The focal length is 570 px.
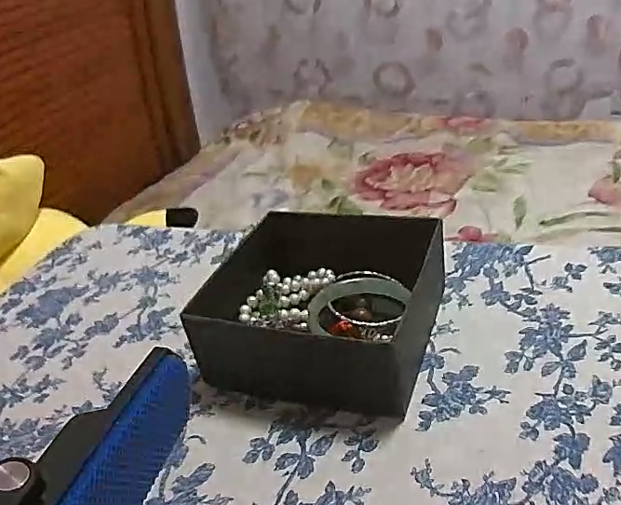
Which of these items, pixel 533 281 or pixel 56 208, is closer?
pixel 533 281

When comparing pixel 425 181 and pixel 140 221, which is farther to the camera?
pixel 425 181

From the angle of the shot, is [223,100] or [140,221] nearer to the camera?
[140,221]

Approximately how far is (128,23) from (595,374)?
4.334 ft

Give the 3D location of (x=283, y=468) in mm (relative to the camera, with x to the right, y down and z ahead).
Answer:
(-18, 114, 290)

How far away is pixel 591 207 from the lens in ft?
3.247

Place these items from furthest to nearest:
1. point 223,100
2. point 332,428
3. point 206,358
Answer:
point 223,100 → point 206,358 → point 332,428

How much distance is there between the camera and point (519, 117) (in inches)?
81.01

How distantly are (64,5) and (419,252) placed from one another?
1057 mm

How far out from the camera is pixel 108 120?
4.136ft

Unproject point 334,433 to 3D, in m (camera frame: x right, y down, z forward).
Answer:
(0.011, 0.099, 0.305)

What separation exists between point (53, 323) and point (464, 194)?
87.1 cm

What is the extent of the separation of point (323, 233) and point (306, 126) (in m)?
1.108

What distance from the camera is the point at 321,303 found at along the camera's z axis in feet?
1.208

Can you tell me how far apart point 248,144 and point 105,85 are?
0.391 meters

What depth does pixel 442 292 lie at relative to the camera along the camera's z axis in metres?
0.385

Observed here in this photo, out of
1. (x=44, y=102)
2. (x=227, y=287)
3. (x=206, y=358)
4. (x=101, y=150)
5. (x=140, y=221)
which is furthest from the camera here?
(x=101, y=150)

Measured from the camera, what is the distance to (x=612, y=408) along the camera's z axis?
0.894ft

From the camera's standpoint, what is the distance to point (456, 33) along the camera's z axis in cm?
197.2

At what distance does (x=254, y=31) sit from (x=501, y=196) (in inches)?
60.19

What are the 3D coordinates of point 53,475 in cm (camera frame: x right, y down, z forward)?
(-4.3, 3.6, 8.1)

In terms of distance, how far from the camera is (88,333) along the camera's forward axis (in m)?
0.423

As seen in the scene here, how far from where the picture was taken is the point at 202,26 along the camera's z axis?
2300 mm
